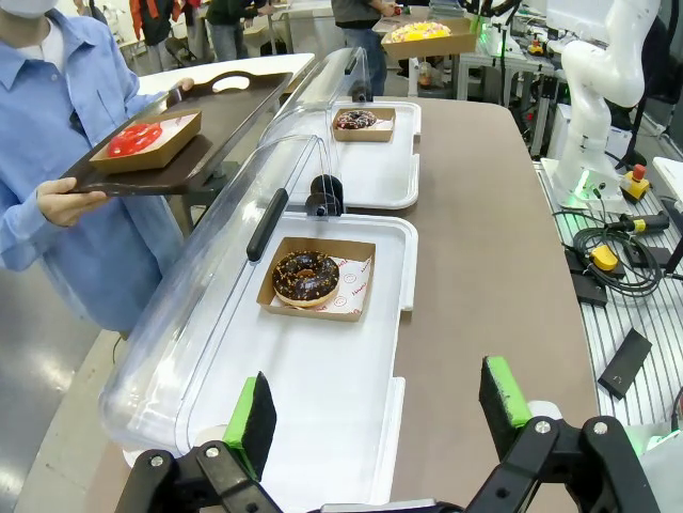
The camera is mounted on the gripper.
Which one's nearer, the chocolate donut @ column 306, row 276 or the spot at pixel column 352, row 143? The chocolate donut @ column 306, row 276.
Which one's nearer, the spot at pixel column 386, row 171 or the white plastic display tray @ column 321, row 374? The white plastic display tray @ column 321, row 374.
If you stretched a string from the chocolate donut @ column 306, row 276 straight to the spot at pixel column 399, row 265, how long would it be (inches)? Around 5.7 inches.
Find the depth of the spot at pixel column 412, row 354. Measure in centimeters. Around 49.0 centimeters.
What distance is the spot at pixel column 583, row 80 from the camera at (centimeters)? Around 72.6 centimeters.
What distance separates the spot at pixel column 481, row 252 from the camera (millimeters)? Around 637 millimeters.
